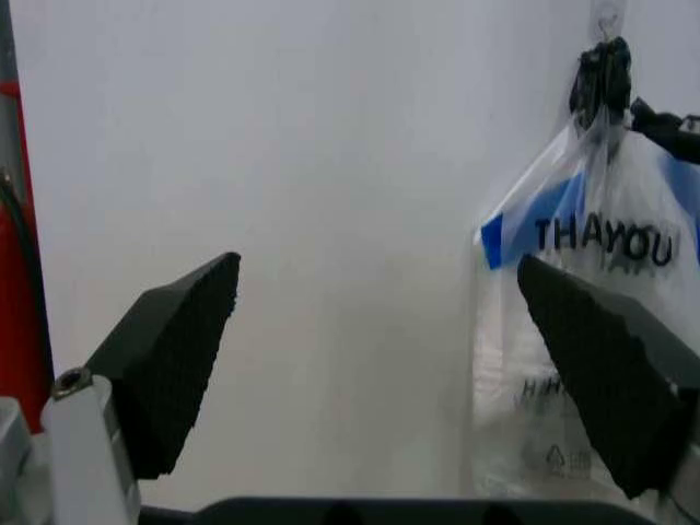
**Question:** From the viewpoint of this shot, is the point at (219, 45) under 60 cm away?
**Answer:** yes

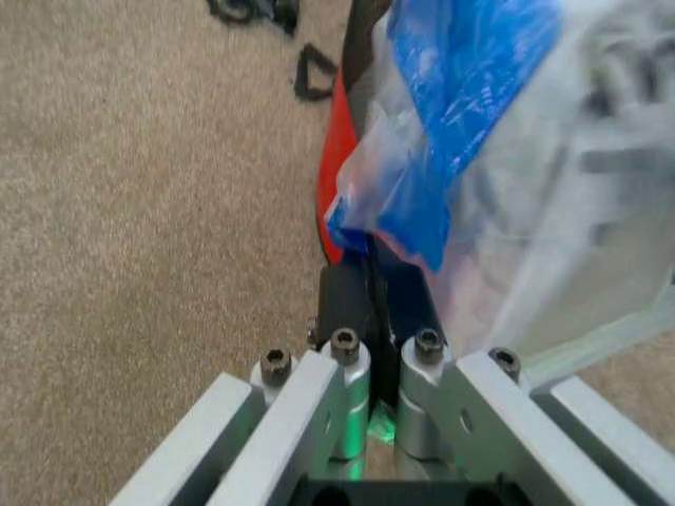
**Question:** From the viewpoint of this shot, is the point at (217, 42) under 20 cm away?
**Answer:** no

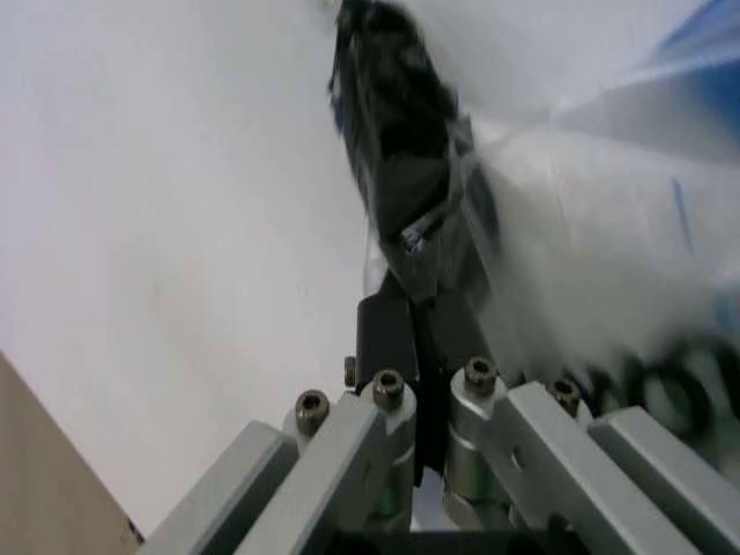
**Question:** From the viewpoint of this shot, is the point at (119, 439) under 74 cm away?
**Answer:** yes

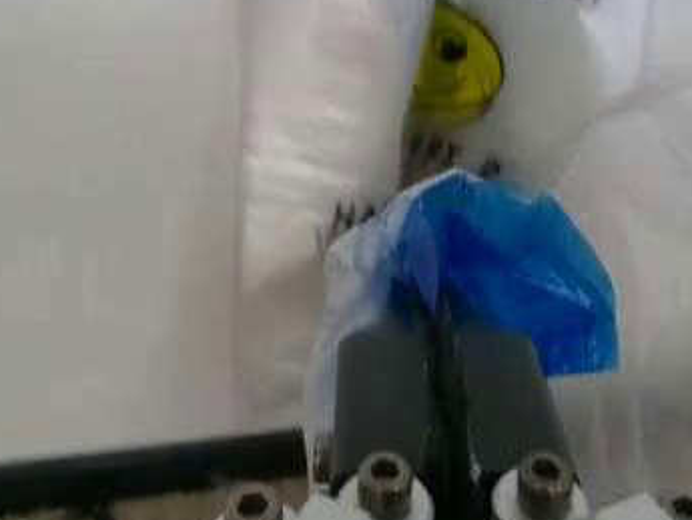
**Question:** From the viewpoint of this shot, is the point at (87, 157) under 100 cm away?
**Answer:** yes

